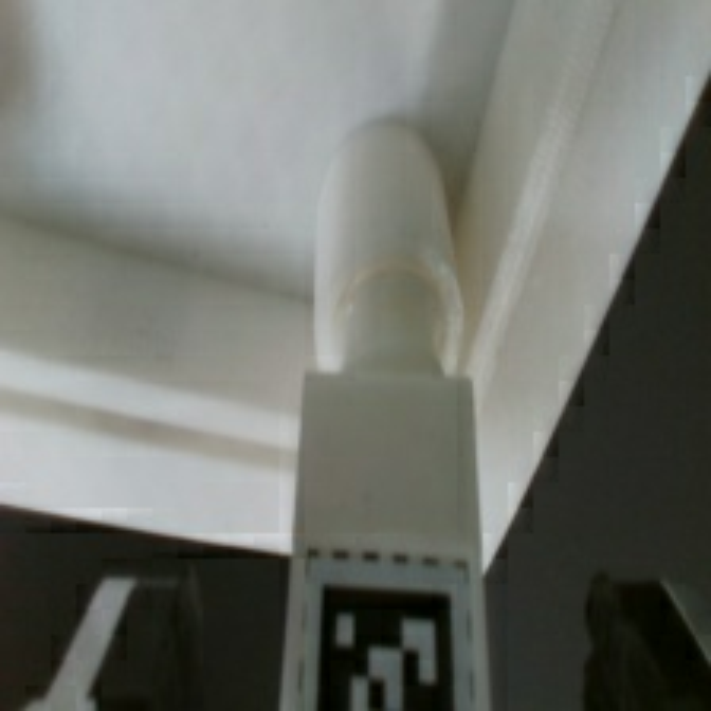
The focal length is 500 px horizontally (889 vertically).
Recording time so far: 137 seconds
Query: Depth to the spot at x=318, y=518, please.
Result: 82 mm
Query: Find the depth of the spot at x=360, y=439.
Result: 86 mm
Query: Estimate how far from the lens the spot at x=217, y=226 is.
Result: 127 mm
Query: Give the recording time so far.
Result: 137 seconds
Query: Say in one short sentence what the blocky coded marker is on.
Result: The marker is on the white, square-sided post.
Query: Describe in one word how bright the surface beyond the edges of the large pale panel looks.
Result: Dark
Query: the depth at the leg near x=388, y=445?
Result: 85 mm
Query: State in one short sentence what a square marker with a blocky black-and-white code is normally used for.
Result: It is normally used to let a camera identify and track an object.
